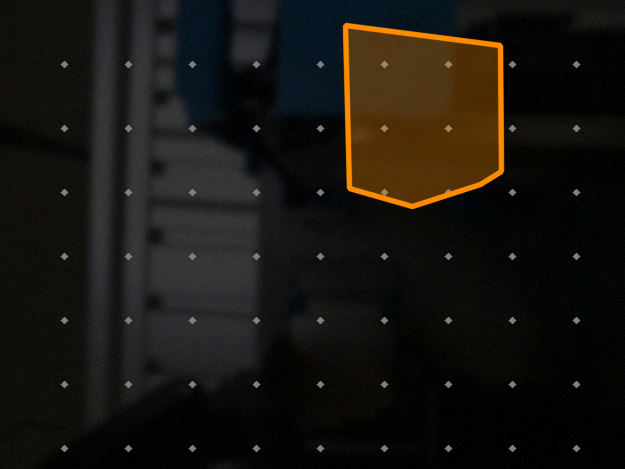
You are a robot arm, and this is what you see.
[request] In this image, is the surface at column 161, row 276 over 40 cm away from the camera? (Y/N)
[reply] N
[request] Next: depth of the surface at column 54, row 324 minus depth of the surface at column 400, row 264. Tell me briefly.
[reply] It's 88.0 cm deeper.
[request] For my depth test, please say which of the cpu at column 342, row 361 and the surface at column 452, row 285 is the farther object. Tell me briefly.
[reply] The surface at column 452, row 285 lies farther out.
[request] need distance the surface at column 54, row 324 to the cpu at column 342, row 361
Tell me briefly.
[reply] My estimate is 122.3 cm.
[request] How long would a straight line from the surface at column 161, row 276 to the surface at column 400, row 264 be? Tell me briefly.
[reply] They're about 13.6 cm apart.
